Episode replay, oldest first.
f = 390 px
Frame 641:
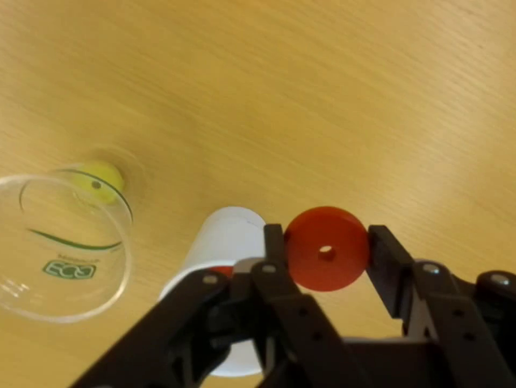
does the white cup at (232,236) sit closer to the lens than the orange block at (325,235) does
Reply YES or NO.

NO

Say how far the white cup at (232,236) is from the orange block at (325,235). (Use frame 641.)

about 11 cm

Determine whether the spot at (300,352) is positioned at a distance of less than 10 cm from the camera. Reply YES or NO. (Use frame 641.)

YES

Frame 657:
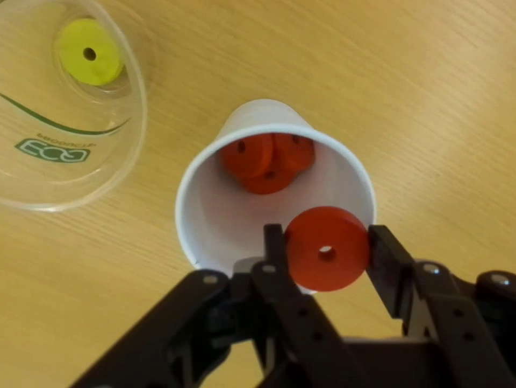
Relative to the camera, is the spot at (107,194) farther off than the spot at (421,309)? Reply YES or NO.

YES

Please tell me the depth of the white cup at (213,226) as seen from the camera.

about 21 cm

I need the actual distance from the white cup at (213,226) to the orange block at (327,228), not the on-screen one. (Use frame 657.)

about 7 cm

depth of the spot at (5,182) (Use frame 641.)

about 20 cm

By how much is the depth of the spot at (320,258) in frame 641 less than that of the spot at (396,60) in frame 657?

9 cm

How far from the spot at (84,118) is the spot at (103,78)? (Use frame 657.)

about 4 cm

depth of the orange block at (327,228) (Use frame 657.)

about 16 cm

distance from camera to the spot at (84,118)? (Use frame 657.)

about 26 cm

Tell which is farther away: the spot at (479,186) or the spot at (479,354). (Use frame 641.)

the spot at (479,186)

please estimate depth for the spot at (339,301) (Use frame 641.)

about 37 cm

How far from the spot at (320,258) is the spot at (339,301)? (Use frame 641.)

about 23 cm

